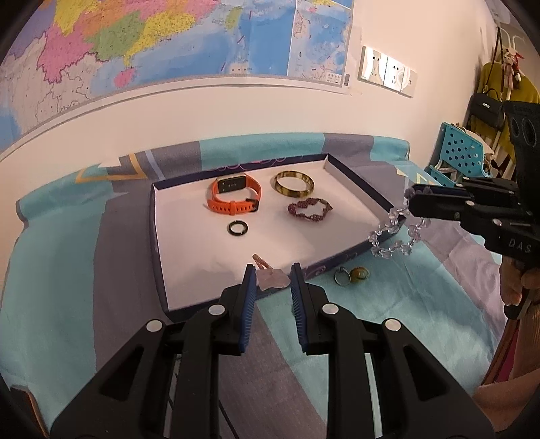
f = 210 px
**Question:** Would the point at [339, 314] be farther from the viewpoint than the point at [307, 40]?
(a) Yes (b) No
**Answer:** (b)

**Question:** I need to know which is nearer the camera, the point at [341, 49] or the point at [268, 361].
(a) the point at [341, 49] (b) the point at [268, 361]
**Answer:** (b)

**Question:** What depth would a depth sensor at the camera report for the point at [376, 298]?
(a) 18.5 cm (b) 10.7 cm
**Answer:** (a)

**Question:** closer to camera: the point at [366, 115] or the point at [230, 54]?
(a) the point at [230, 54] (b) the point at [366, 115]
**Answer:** (a)

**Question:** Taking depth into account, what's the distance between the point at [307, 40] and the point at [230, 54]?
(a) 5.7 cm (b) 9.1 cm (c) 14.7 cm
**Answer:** (c)

